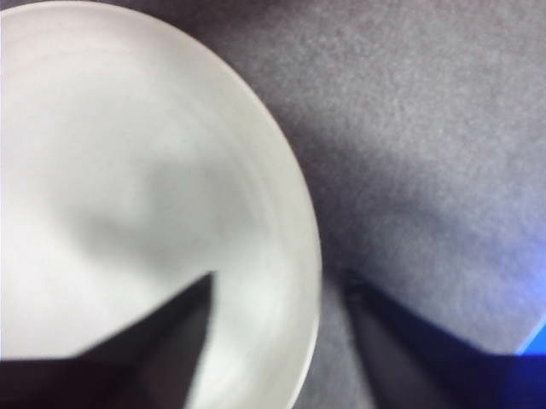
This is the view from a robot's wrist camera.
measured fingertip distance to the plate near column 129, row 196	0.072 m
